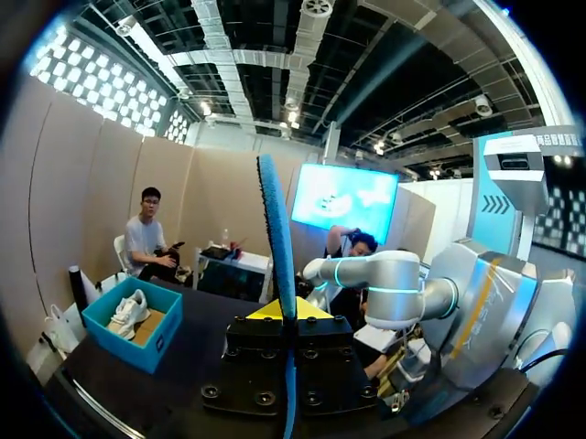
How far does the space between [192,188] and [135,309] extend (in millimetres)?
2195

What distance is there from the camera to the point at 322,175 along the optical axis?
1.95 m

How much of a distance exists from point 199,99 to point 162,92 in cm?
145.0

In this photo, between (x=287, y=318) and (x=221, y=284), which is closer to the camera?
(x=287, y=318)

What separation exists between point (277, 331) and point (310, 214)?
198.0cm

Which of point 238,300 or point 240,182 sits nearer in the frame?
point 238,300

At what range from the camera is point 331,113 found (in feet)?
18.49

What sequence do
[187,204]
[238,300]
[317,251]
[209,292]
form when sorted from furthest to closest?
1. [187,204]
2. [317,251]
3. [209,292]
4. [238,300]

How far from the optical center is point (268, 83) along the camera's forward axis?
461.3 centimetres

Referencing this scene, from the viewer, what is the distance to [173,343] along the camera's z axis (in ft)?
1.79

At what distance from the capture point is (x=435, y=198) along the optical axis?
8.694ft

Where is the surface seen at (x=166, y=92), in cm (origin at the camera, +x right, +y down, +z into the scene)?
(-412.9, -432.7, 426.9)

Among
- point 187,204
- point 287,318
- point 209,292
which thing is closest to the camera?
point 287,318

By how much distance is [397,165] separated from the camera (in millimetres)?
6966

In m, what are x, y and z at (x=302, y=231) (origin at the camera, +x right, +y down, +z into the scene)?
(0.133, 0.096, 2.301)

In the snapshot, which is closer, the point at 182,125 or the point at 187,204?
the point at 187,204

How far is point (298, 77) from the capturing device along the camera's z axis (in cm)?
350.0

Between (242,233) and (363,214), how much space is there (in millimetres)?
1469

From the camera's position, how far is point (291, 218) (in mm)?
2201

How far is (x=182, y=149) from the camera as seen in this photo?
2257 millimetres

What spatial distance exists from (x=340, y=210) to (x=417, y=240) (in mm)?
1457

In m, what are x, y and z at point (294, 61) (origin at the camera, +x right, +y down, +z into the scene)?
(0.061, -3.333, 2.943)

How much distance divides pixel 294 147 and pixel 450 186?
223.59 inches
